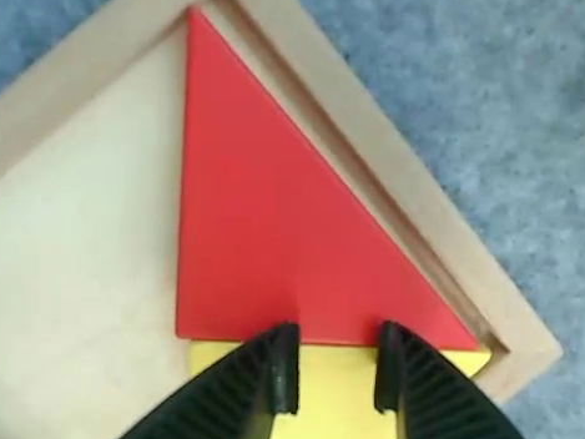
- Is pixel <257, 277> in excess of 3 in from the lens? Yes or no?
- Yes
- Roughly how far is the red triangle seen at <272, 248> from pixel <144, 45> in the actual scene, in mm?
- ~48 mm
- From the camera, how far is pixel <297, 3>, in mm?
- ~113 mm
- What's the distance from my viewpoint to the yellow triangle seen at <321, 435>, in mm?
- ~125 mm
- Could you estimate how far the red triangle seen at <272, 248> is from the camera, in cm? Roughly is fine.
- ~12 cm
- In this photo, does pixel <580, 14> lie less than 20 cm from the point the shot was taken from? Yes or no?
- Yes
